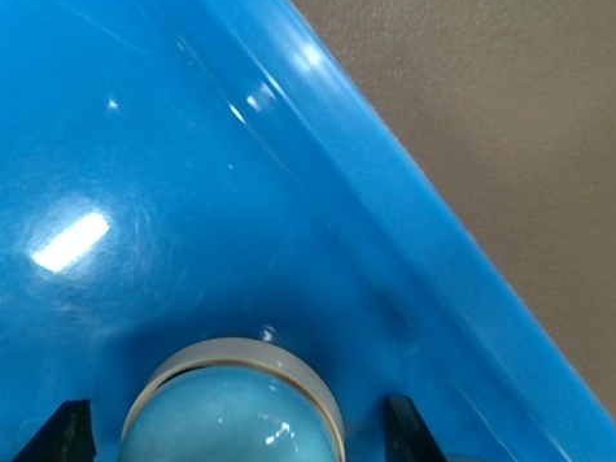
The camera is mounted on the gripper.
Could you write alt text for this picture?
A glossy light blue rounded object with a pale rim sits in a bright blue plastic tray.
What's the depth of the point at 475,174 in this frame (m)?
approximately 0.142 metres
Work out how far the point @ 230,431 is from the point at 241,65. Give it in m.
approximately 0.086 metres
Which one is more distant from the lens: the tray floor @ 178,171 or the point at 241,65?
the tray floor @ 178,171
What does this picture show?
It shows a close-up of a shiny blue tray on a brown surface, with a light blue rounded object ringed in beige between two dark gripper tips at the bottom.
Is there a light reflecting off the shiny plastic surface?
Yes, a bright reflection.
